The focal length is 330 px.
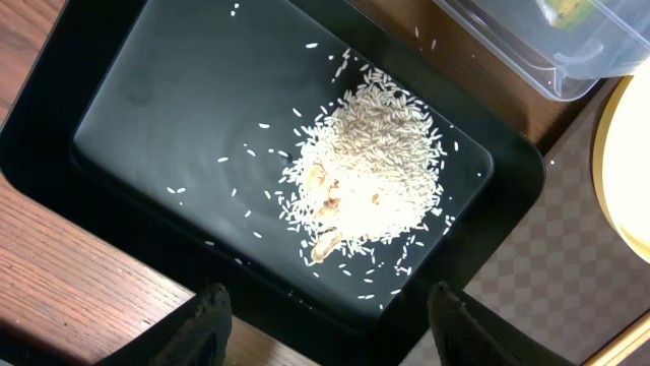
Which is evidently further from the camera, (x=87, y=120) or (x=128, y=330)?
(x=128, y=330)

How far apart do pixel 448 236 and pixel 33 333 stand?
316 mm

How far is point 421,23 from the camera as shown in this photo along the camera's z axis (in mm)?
209

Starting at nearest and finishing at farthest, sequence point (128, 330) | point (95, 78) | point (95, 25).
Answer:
1. point (95, 25)
2. point (95, 78)
3. point (128, 330)

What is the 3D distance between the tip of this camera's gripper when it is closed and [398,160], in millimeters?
140

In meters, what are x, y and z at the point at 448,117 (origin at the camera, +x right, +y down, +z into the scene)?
(0.079, -0.043, 0.217)

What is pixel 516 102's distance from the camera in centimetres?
22.0

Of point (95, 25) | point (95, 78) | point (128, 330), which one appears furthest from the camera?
point (128, 330)

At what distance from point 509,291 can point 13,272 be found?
0.364 metres

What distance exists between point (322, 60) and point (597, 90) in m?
0.185

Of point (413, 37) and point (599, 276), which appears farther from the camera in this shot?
point (599, 276)

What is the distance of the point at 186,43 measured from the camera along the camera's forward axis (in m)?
0.205

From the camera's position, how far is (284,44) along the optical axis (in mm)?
206

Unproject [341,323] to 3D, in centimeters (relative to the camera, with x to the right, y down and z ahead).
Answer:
(1.1, 10.6, 24.9)

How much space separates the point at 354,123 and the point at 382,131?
19mm

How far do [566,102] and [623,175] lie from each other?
0.069 m

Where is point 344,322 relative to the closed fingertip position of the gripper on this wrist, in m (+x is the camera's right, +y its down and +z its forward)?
(0.014, 0.072, 0.154)

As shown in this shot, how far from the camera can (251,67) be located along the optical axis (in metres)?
0.209

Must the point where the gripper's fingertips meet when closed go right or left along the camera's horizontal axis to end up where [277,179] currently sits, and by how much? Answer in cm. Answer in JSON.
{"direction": "left", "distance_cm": 3.3}

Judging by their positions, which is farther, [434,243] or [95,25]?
[434,243]

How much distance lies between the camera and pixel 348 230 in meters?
0.230

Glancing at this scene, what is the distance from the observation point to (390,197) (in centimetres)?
22.1

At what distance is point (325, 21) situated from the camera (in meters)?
0.201

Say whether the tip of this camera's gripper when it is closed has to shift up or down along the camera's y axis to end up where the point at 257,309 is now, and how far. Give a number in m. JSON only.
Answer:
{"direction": "down", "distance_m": 0.049}

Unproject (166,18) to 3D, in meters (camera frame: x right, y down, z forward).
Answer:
(-0.100, -0.102, 0.202)

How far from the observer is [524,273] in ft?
0.805

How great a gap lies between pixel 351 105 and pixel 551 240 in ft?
0.583
